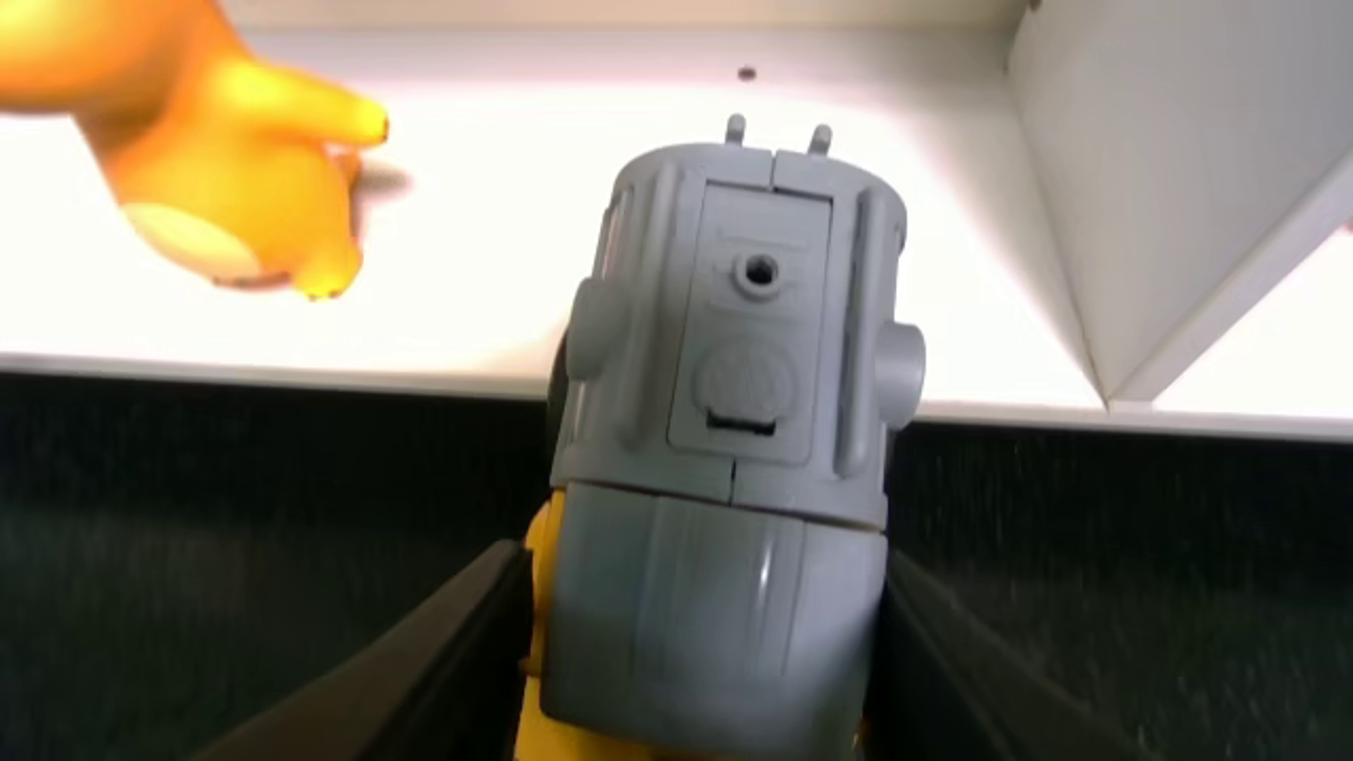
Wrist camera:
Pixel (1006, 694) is 11.2 centimetres above the shelf.
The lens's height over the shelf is 18.1 centimetres.
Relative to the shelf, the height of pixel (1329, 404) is 0.0 centimetres.
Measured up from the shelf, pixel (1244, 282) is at 5.5 centimetres.
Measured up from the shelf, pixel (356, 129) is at 5.4 centimetres.
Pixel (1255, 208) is 6.9 centimetres above the shelf.
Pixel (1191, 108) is 6.6 centimetres above the shelf.
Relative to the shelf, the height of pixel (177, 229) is 4.5 centimetres.
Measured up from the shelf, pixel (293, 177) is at 4.8 centimetres.
